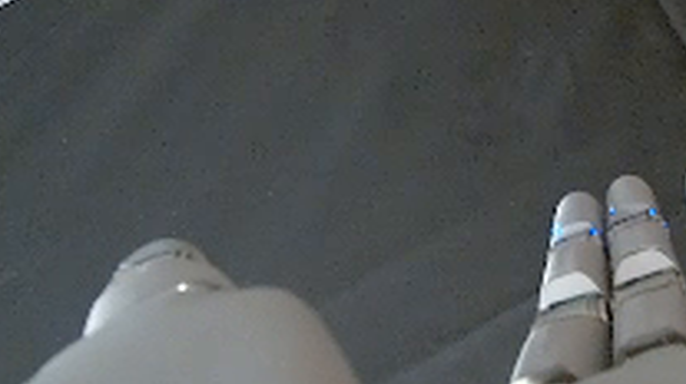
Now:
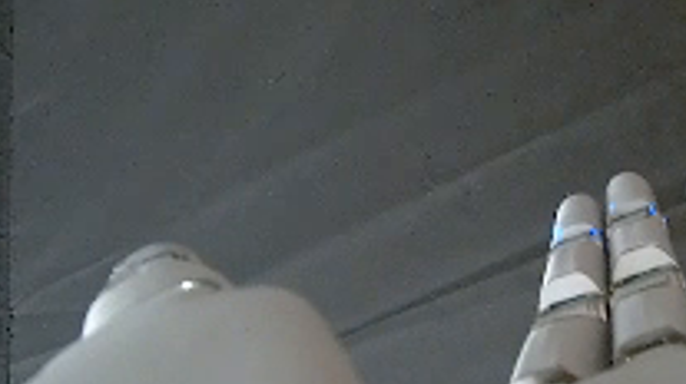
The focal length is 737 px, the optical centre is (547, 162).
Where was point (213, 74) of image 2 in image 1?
[194, 238]
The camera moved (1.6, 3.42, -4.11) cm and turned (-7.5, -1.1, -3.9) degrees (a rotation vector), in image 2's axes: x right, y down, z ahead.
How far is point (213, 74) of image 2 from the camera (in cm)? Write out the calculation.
In image 1: (194, 238)
Lens distortion: small, but non-square pixels can throw off triangulation
Depth ~ 76.3 cm
